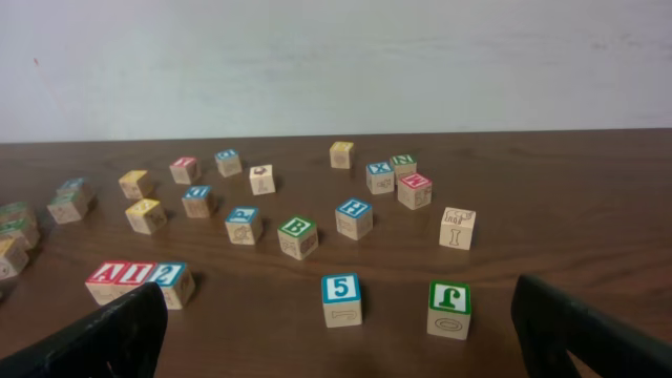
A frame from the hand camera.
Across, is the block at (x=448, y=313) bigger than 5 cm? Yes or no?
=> No.
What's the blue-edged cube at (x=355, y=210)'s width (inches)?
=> About 1.7 in, judging by the image.
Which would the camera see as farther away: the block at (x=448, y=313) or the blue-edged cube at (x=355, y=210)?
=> I think the blue-edged cube.
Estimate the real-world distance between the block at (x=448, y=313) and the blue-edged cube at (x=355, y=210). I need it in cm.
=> About 15.0 cm, straight-line.
